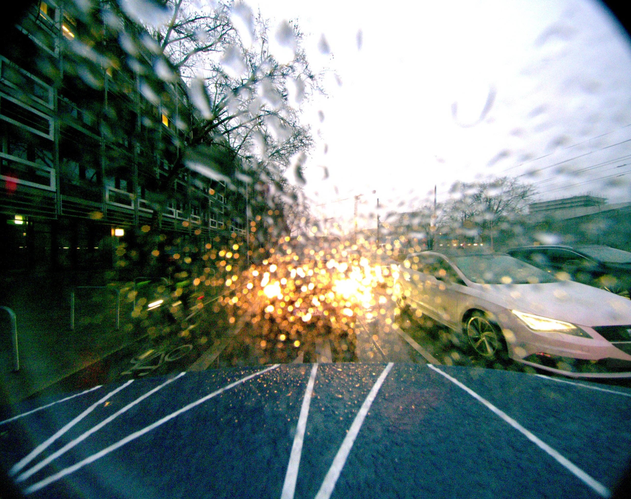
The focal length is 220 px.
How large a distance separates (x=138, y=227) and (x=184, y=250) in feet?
28.3

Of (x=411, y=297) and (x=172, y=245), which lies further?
(x=172, y=245)

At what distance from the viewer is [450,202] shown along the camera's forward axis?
55832 millimetres

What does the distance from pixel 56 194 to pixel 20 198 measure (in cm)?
150

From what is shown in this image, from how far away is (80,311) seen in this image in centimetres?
607

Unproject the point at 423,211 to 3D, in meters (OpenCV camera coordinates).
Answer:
(32.44, -12.40, 67.33)

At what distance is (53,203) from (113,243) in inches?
215

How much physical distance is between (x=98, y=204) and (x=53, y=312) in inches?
412

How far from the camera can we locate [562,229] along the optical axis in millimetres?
36965

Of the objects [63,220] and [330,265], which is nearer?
[330,265]

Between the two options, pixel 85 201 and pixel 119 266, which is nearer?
pixel 85 201

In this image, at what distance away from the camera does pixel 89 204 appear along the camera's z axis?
12697mm

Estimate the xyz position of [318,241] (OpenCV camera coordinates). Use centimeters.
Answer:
(5, -25, 553)

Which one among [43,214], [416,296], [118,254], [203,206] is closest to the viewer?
[416,296]

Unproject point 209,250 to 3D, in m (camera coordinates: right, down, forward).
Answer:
(-14.97, -0.15, 30.99)

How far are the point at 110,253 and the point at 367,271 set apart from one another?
1800 centimetres

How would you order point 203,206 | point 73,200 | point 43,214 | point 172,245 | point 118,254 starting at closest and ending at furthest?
point 43,214, point 73,200, point 118,254, point 172,245, point 203,206

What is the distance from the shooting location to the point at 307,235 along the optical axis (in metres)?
62.8

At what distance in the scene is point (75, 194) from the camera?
13.0 meters

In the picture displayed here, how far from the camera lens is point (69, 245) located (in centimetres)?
1588

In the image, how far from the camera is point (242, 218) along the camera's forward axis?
4237 cm

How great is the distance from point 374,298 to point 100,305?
9.65m

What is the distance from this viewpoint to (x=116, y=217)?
1577 cm
